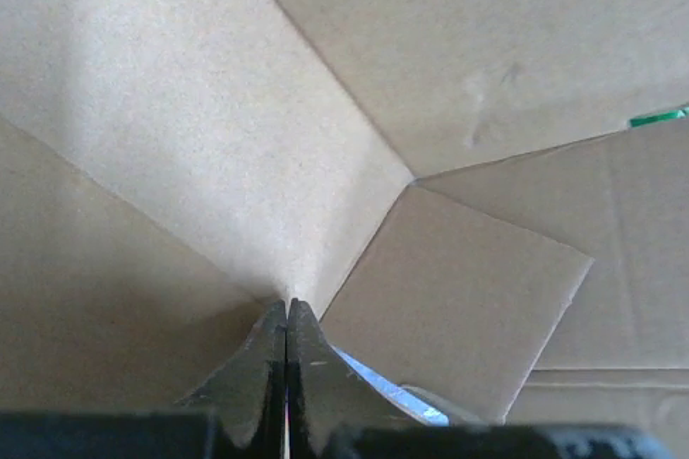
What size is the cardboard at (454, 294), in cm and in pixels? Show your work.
True span ~ 5.6 cm
Edges: (404, 383), (497, 220)
Span in pixels = sqrt((497 - 404)**2 + (383 - 220)**2) = 188 px
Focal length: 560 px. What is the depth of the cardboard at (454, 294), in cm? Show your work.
Depth = focal length * true span / span in pixels = 560 * 5.6 / 188 = 16.7 cm
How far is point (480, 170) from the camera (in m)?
0.18
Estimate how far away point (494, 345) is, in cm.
14.8
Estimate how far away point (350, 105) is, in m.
0.17
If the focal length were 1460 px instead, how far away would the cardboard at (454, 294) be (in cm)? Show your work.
Depth = focal length * true span / span in pixels = 1460 * 5.6 / 188 = 43.5 cm
